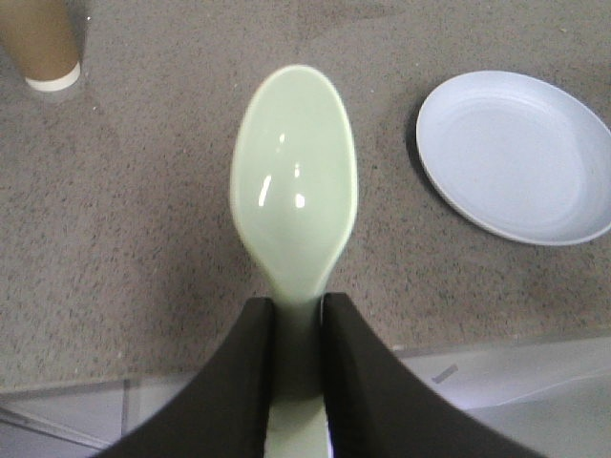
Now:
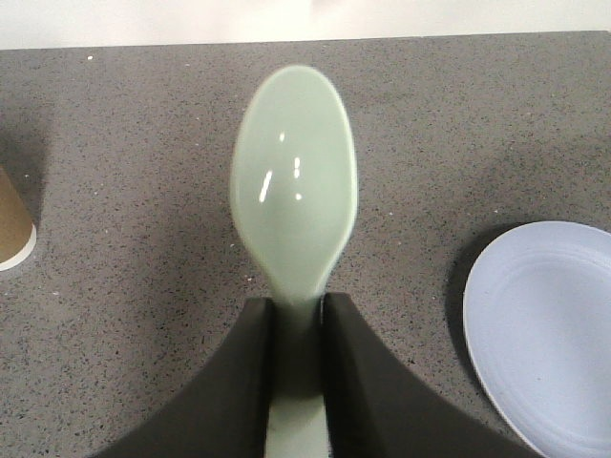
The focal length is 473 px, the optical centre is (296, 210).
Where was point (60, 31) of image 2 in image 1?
out of view
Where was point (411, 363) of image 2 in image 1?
[374, 167]
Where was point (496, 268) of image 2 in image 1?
[447, 104]
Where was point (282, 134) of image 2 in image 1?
moved
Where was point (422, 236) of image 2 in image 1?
[390, 87]
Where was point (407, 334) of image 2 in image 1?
[372, 149]
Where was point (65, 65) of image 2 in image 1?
out of view
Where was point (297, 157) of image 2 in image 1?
moved
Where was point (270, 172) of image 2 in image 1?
moved
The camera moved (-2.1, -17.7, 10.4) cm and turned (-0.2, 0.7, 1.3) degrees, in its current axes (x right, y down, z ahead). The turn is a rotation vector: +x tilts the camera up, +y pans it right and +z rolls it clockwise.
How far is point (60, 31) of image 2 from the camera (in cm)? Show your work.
Same point in image 1: out of view, so can't triangulate
Depth ≈ 53.3 cm
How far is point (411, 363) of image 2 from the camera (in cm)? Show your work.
Same point in image 1: (374, 167)
Lens distortion: small
Corrected for the turn = (374, 167) rotated by (0.2, -0.7, -1.3) degrees = (367, 164)
Parallax in y = 164 - 363 = -199 px
Pixels from centre = 164 - 210 = -46 px
Depth = (focal length × move down - pixels from centre × move ahead) / parallax = (473 × (-17.7) - (-46) × 10.4) / (-199) = (-8372.1 - (-478.4)) / (-199) = -7893.7 / (-199) = 39.7 cm
